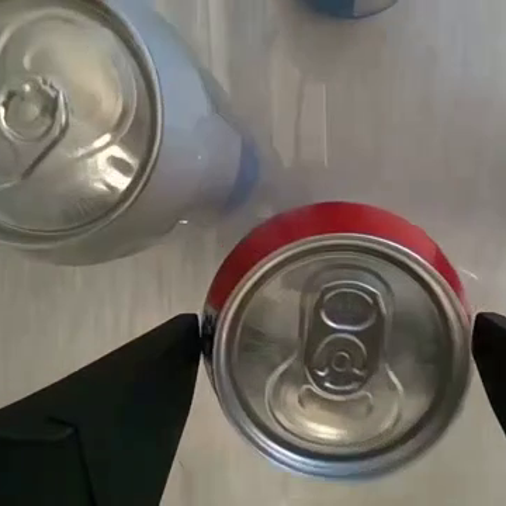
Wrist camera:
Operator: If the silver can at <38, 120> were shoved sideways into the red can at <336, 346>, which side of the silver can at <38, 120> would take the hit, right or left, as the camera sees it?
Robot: right
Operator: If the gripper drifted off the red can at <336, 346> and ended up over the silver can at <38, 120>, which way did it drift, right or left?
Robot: left
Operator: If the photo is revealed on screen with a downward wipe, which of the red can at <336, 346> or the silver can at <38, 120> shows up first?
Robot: the silver can
